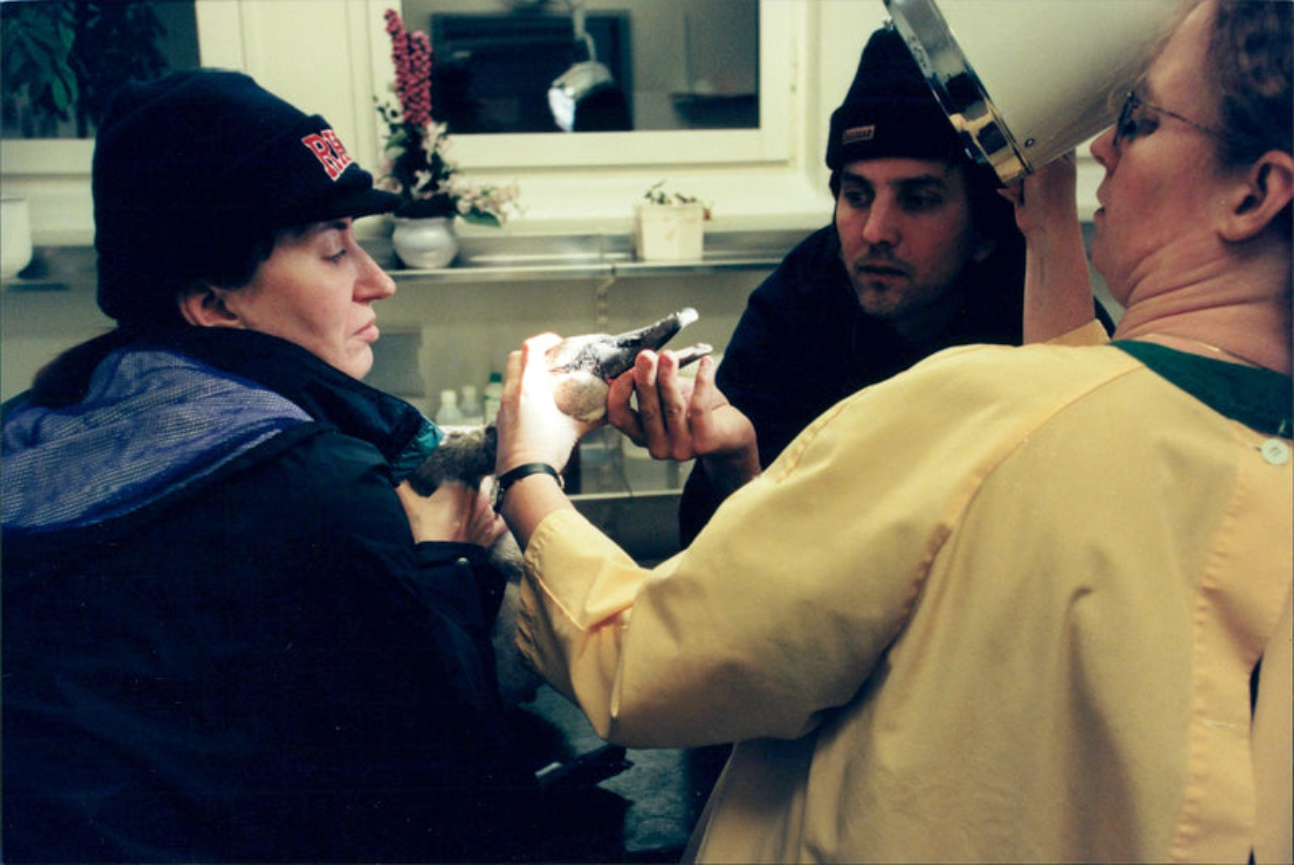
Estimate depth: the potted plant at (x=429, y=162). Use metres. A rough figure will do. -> 2.42 m
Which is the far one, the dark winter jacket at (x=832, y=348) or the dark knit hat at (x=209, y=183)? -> the dark winter jacket
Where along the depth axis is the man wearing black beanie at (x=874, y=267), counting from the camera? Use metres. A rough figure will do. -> 1.79 m
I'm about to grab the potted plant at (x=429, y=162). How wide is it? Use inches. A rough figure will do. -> 9 in
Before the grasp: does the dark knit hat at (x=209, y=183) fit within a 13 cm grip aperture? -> no
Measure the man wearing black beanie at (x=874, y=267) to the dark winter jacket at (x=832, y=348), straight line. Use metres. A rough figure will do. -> 0.14 m
